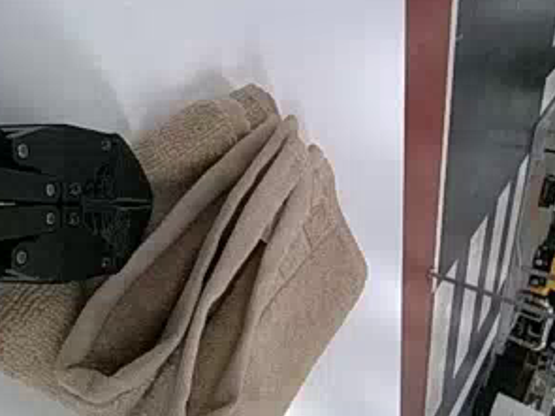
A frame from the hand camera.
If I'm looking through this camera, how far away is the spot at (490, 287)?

About 5.51 m.

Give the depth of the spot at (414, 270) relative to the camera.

About 3.09 m.

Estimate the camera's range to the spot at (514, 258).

About 6.47 m.

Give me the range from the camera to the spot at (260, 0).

About 0.24 m.

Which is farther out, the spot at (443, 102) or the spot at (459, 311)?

The spot at (459, 311).

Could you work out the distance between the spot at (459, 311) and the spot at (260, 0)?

About 4.95 m.

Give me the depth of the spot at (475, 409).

About 7.37 m.

